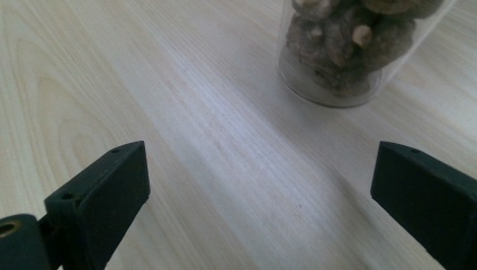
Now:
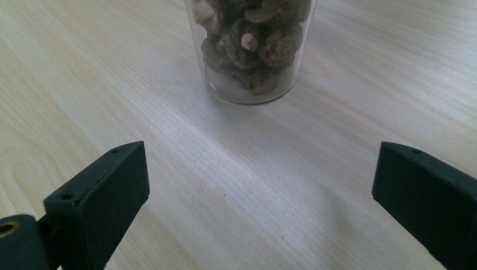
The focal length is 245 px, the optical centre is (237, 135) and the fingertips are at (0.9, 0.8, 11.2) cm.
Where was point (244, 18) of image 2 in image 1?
[362, 7]
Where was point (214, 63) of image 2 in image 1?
[307, 55]
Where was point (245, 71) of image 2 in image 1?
[337, 69]
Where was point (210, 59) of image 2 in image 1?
[304, 49]
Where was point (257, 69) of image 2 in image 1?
[350, 68]
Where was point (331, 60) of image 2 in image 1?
[424, 66]
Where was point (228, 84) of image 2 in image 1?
[306, 80]
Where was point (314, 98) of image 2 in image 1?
[405, 109]
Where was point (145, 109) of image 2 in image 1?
[213, 96]
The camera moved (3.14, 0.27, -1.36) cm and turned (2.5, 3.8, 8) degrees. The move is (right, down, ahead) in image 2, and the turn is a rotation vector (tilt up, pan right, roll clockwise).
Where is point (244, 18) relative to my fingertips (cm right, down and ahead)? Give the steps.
In image 1: (362, 7)
Lens distortion: small
Without the rotation = (362, 7) rotated by (-2.5, -3.8, -8) degrees = (323, 10)
Disparity in x = 323 - 244 = 79 px
Pixels from centre = 323 - 237 = 86 px
Depth = (focal length × move right - pixels from centre × move ahead) / disparity = (245 × 3.14 - 86 × (-1.36)) / 79 = (769.3 - (-116.96)) / 79 = 886.26 / 79 = 11.2 cm
Right of the camera = (x - centre x) × depth / focal length = (244 - 237) × 11.2 / 245 = 0.3 cm
Down from the camera = (y - centre y) × depth / focal length = (18 - 135) × 11.2 / 245 = -5.3 cm
From the fingertips = (right, down, depth) - fingertips = (0.3, -5.3, 11.2) - (0.9, 0.8, 11.2) = (-0.6, -6.1, 0.0) cm
Would the fingertips close on that exact spot? no
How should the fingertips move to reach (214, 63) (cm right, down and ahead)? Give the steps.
In image 1: (307, 55)
Lens distortion: small
Without the rotation = (307, 55) rotated by (-2.5, -3.8, -8) degrees = (278, 60)
Disparity in x = 278 - 214 = 64 px
Pixels from centre = 278 - 237 = 41 px
Depth = (focal length × move right - pixels from centre × move ahead) / disparity = (245 × 3.14 - 41 × (-1.36)) / 64 = (769.3 - (-55.76)) / 64 = 825.06 / 64 = 12.9 cm
Right of the camera = (x - centre x) × depth / focal length = (214 - 237) × 12.9 / 245 = -1.2 cm
Down from the camera = (y - centre y) × depth / focal length = (63 - 135) × 12.9 / 245 = -3.8 cm
From the fingertips = (right, down, depth) - fingertips = (-1.2, -3.8, 12.9) - (0.9, 0.8, 11.2) = (-2.1, -4.6, 1.7) cm
Would the fingertips close on that exact spot? no
